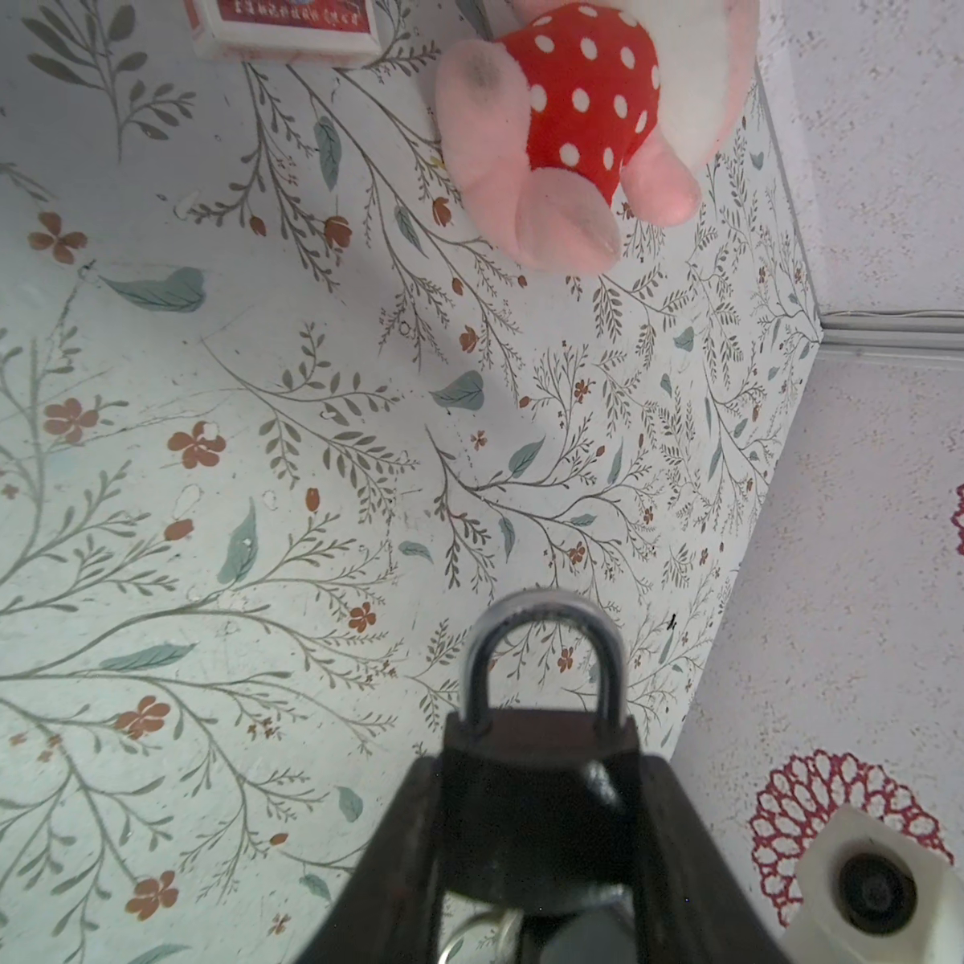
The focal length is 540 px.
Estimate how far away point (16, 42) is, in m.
0.145
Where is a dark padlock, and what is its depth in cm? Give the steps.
Location: (539, 771)
Opposite edges: (443, 752), (639, 752)
Apparent size = 639 - 443 = 196 px
Physical size ≈ 3.1 cm
Depth = focal length · physical size / apparent size = 540 · 3.1 / 196 = 8.5 cm
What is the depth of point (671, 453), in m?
0.448
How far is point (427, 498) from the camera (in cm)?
27.5
